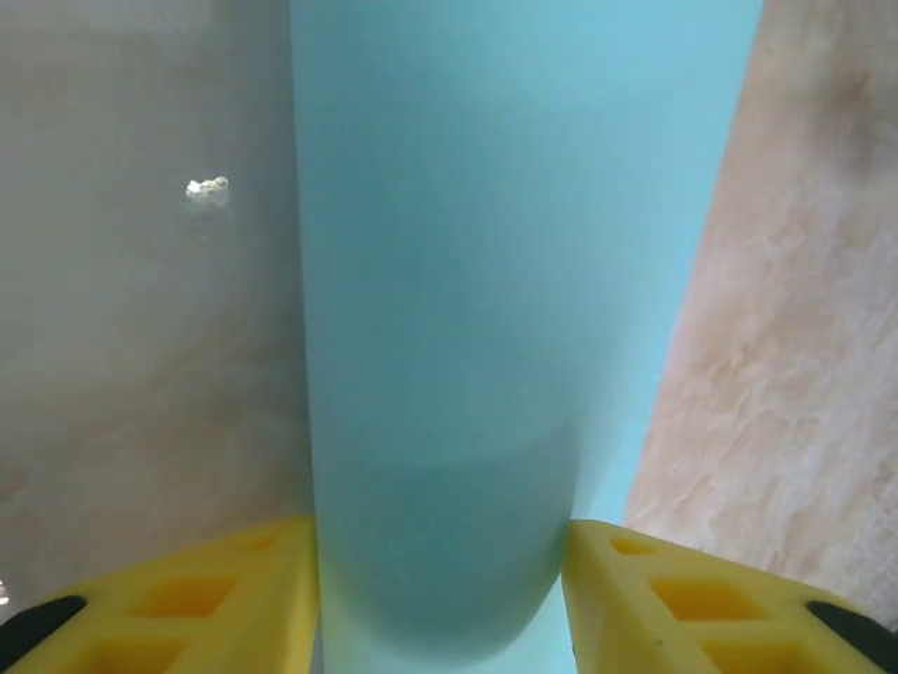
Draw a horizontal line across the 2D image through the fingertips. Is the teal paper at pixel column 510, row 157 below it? no
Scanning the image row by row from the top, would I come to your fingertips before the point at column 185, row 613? yes
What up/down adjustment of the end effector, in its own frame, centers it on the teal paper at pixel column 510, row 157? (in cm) 6.3 centimetres up
